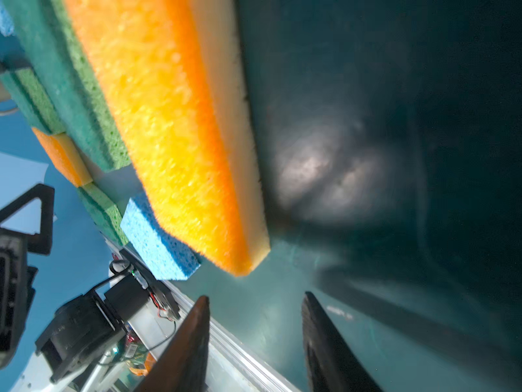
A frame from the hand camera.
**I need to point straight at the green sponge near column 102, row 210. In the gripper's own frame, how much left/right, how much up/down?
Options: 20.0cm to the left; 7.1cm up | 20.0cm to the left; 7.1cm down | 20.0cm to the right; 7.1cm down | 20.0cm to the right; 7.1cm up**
20.0cm to the left; 7.1cm down

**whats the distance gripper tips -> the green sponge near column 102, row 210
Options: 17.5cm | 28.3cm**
28.3cm

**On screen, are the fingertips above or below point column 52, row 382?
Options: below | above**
above

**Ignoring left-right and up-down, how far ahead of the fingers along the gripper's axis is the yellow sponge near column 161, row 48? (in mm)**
7mm

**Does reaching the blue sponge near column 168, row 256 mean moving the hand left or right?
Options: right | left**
left

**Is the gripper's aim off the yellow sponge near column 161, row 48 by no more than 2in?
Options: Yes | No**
No

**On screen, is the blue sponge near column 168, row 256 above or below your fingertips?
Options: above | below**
above

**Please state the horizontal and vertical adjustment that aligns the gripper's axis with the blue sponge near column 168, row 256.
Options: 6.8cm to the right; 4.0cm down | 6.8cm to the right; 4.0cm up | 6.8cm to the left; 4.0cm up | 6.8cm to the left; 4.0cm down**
6.8cm to the left; 4.0cm down

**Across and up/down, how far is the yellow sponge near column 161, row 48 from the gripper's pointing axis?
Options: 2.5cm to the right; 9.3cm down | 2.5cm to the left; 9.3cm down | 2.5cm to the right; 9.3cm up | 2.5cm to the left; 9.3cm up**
2.5cm to the left; 9.3cm up

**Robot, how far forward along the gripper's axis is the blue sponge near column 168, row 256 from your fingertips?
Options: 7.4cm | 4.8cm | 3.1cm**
7.4cm

